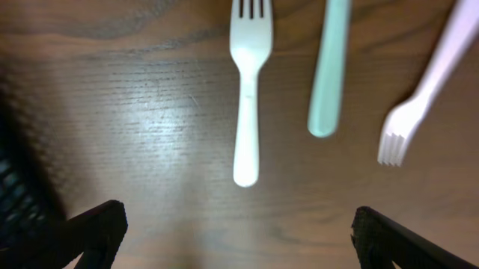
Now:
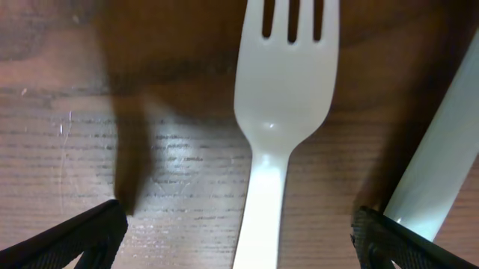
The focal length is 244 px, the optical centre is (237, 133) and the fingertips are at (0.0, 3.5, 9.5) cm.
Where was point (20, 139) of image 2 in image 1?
[124, 77]
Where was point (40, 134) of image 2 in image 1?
[133, 73]
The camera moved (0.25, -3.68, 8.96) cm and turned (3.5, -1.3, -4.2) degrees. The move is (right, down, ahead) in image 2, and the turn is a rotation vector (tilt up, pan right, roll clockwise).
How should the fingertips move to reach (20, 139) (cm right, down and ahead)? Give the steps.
Match in image 1: (124, 77)
Lens distortion: small
Without the rotation = (124, 77) rotated by (-3.5, 1.3, 4.2) degrees = (136, 85)
Disparity in x = 136 - 20 = 116 px
Pixels from centre = 136 - 237 = -101 px
Depth = (focal length * move right - pixels from centre * move ahead) / disparity = (244 * 0.25 - (-101) * 8.96) / 116 = (61 - (-904.96)) / 116 = 965.96 / 116 = 8.3 cm
Right of the camera = (x - centre x) * depth / focal length = (20 - 237) * 8.3 / 244 = -7.4 cm
Down from the camera = (y - centre y) * depth / focal length = (139 - 133) * 8.3 / 244 = 0.2 cm
Offset = (right, down, depth) - fingertips = (-7.4, 0.2, 8.3) - (0.0, 3.5, 9.5) = (-7.4, -3.3, -1.2) cm
Would closing now pinch that exact spot? no
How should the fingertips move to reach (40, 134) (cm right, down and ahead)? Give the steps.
Match in image 1: (133, 73)
Lens distortion: small
Without the rotation = (133, 73) rotated by (-3.5, 1.3, 4.2) degrees = (145, 82)
Disparity in x = 145 - 40 = 105 px
Pixels from centre = 145 - 237 = -92 px
Depth = (focal length * move right - pixels from centre * move ahead) / disparity = (244 * 0.25 - (-92) * 8.96) / 105 = (61 - (-824.32)) / 105 = 885.32 / 105 = 8.4 cm
Right of the camera = (x - centre x) * depth / focal length = (40 - 237) * 8.4 / 244 = -6.8 cm
Down from the camera = (y - centre y) * depth / focal length = (134 - 133) * 8.4 / 244 = 0.0 cm
Offset = (right, down, depth) - fingertips = (-6.8, 0.0, 8.4) - (0.0, 3.5, 9.5) = (-6.8, -3.5, -1.1) cm
Would closing now pinch that exact spot? no
